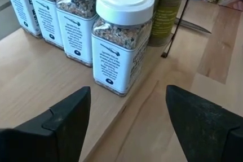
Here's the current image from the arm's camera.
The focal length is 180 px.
Prompt: How far ahead of the fingertips is the white-lidded jars at <123, 38>, measured along the gripper's pointing direction?
A) 2.6 cm B) 9.5 cm C) 5.0 cm
Response: C

Prompt: Vertical misalignment, gripper frame, to the white-lidded jars at <123, 38>: how much and which way?
A) 2.3 cm up B) 2.3 cm down
Response: A

